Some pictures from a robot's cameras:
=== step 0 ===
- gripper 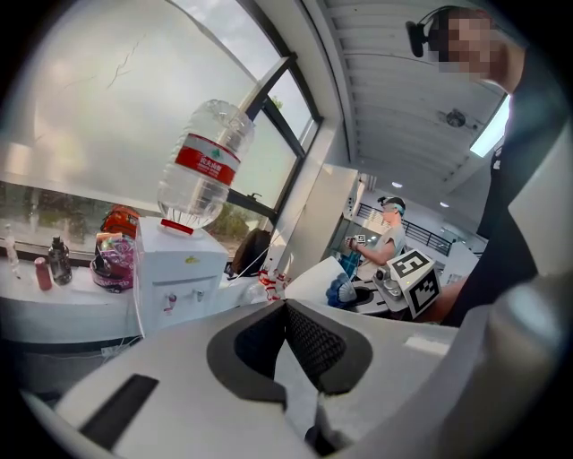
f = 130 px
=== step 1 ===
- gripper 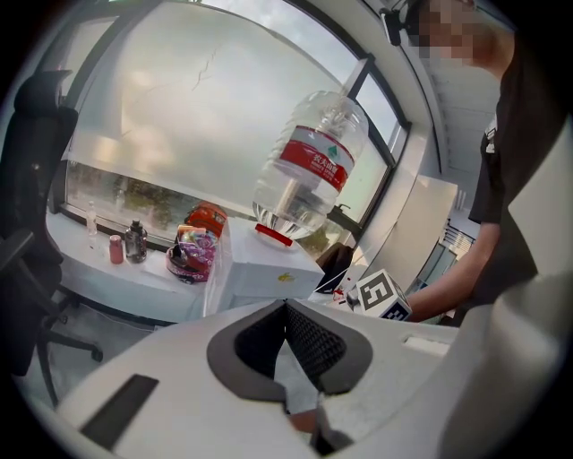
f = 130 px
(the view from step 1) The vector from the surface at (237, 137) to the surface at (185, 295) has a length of 0.902m.
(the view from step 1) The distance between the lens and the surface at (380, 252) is 1.146m.
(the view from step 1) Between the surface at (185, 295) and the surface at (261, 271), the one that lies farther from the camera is the surface at (185, 295).
